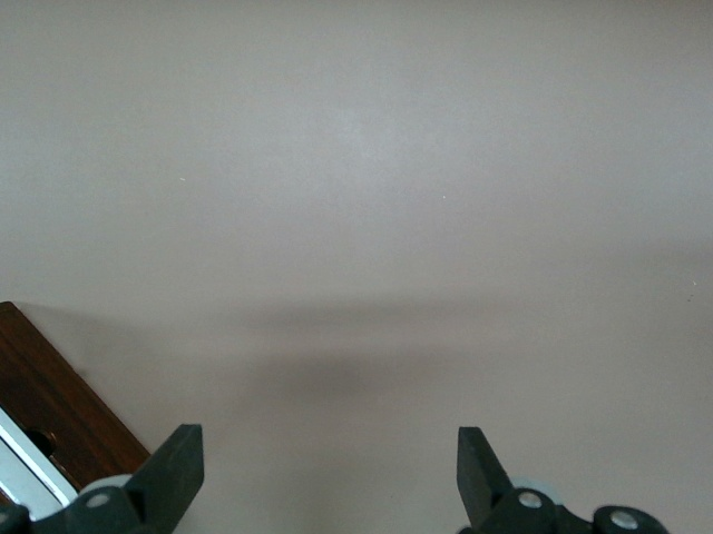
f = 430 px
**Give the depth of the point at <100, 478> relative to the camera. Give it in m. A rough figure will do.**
0.50

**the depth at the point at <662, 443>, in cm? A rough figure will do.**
60

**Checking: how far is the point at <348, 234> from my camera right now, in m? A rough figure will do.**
0.55

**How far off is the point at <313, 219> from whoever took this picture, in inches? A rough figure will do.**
22

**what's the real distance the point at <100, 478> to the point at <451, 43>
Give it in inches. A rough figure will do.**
26

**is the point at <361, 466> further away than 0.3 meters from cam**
Yes

